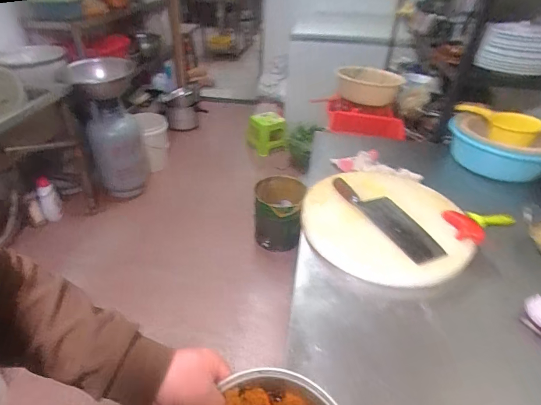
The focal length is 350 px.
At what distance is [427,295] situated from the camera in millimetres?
827

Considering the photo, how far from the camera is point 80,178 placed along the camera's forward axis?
82.11 inches

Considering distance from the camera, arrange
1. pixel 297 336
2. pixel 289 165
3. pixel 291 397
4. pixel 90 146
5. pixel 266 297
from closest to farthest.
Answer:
pixel 291 397 < pixel 297 336 < pixel 266 297 < pixel 90 146 < pixel 289 165

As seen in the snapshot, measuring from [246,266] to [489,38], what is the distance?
4.858 feet

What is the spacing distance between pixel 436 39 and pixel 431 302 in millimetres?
1404

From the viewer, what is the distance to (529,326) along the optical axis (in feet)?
2.42

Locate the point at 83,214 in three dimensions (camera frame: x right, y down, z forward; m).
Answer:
(-1.208, 0.081, 2.197)

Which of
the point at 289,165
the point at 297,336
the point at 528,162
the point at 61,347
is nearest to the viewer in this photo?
the point at 61,347

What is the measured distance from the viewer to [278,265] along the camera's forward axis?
194.8 cm

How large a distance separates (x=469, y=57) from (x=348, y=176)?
0.78 metres

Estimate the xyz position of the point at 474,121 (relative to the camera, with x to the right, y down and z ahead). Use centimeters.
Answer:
(71.4, -28.6, 129.0)

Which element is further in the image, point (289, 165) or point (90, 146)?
point (289, 165)

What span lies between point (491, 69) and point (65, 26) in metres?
2.23

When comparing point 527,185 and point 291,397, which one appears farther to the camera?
point 527,185

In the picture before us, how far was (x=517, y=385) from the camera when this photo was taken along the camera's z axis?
716 mm

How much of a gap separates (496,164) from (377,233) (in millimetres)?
593

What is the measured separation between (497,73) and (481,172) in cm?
51.0

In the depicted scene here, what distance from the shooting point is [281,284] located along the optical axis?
1883mm

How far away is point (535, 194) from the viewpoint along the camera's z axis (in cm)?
123.4

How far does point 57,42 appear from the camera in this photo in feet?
6.88

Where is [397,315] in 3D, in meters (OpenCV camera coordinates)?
(0.255, 0.230, 0.730)

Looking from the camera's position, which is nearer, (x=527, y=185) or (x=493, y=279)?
(x=493, y=279)

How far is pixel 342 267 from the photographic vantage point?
861 mm
